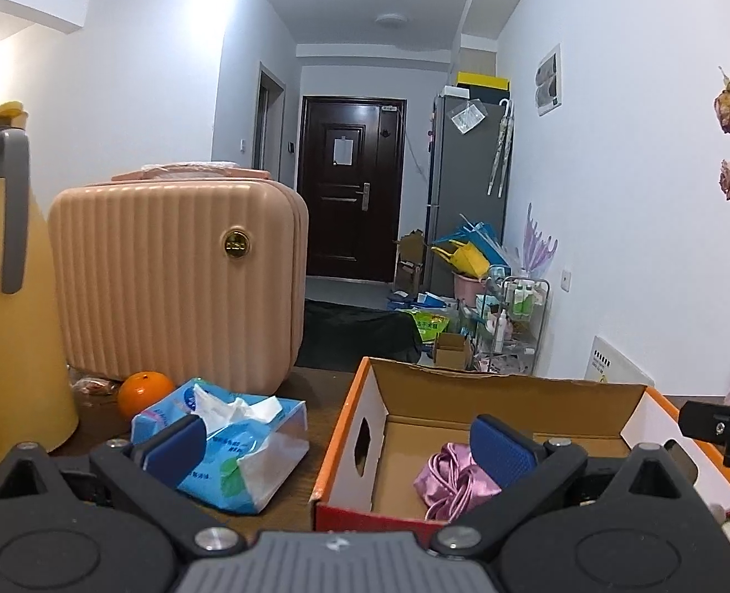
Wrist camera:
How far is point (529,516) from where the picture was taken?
0.07 meters
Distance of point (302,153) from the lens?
4.57 meters
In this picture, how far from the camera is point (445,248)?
2.83 meters
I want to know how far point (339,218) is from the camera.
4.72 meters
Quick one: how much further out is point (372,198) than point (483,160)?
1.85 meters
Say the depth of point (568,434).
0.40 meters
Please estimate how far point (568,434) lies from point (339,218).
4.47 meters
